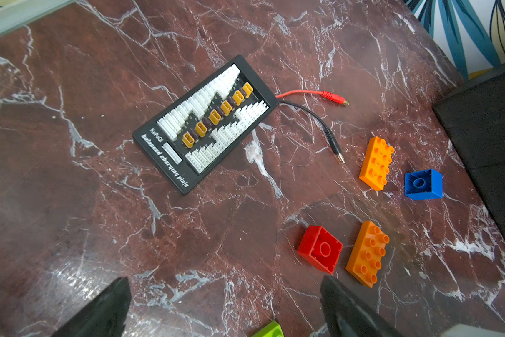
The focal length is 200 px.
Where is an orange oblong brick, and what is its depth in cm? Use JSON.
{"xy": [363, 265], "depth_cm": 21.9}
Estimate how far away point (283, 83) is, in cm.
25.1
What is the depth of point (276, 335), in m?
0.177
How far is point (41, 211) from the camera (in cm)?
15.3
